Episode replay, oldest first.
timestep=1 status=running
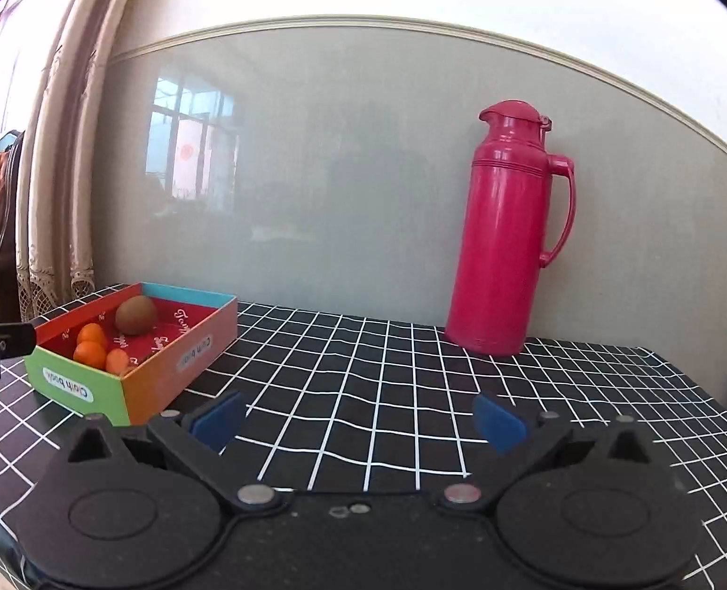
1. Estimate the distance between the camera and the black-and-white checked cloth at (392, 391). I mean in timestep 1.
0.369m.
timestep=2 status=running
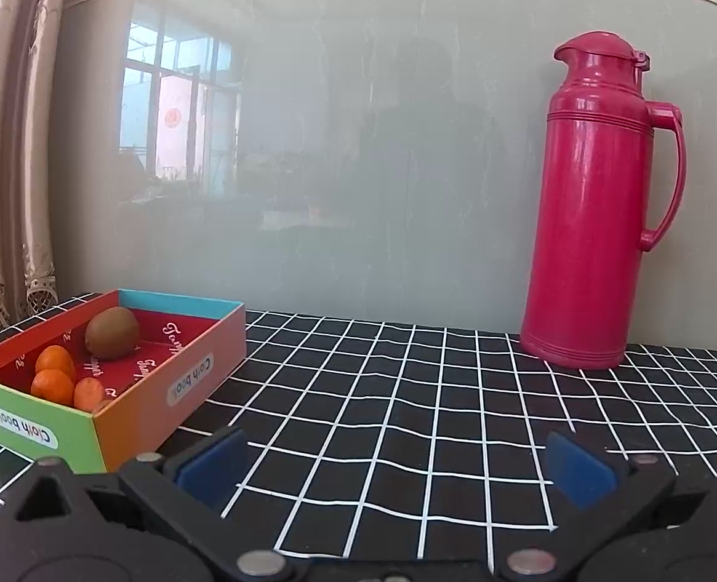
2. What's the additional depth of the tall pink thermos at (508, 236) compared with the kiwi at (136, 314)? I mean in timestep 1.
0.074m.
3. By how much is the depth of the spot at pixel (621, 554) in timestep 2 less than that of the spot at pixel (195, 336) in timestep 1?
0.279m.
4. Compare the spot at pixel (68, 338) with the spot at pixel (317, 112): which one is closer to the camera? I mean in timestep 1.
The spot at pixel (68, 338).
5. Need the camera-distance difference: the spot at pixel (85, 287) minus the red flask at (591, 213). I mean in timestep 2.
0.286m.
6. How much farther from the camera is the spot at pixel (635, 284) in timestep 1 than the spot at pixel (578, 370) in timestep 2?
0.101m.
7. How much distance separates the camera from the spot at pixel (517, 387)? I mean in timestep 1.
0.401m.
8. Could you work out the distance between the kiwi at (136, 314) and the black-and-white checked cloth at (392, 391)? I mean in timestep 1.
0.340m.
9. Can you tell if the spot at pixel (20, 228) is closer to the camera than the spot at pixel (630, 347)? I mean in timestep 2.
No.
